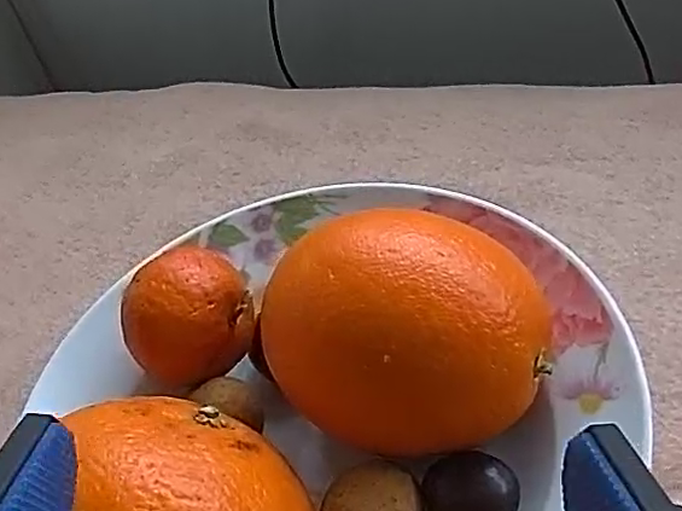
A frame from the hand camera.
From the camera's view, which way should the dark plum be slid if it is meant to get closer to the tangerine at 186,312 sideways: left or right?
left
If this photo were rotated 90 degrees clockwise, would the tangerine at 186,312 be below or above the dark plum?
above
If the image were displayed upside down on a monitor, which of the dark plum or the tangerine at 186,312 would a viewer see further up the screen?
the dark plum
